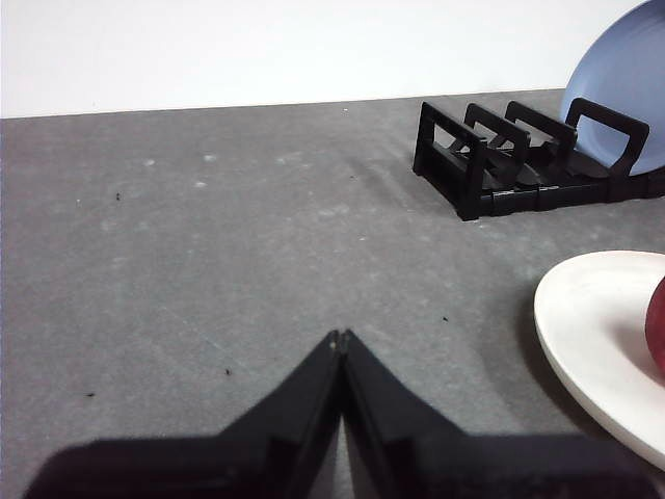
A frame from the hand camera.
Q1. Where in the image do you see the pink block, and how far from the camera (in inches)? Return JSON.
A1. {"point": null, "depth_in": null}

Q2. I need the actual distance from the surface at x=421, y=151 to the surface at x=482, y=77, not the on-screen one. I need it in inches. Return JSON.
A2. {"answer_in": 15.4}

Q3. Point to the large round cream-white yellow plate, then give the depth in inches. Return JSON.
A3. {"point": [592, 333], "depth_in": 12.3}

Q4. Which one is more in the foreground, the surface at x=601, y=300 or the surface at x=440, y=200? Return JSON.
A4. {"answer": "surface at x=601, y=300"}

